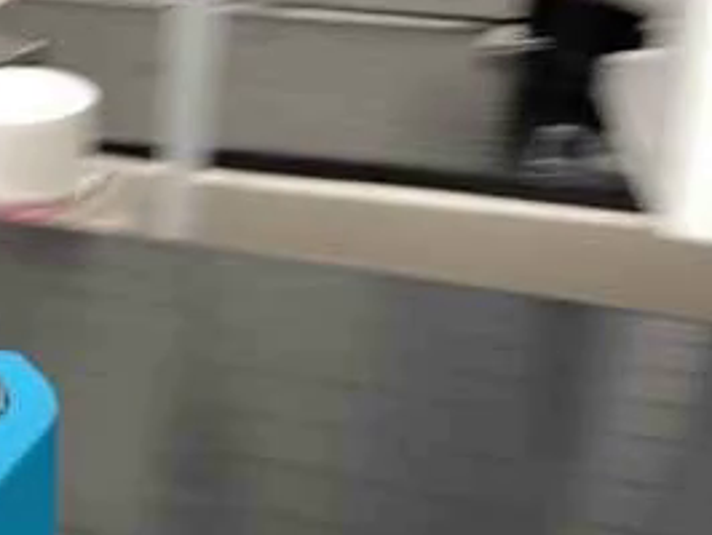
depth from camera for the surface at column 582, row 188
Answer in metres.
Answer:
0.387 m
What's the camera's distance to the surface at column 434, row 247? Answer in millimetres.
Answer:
393 mm
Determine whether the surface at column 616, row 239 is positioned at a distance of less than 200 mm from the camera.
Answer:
no
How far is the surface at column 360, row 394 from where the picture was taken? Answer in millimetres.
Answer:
252 mm
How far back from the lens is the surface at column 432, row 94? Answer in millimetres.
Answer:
488 mm
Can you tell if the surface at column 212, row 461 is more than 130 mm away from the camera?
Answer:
yes
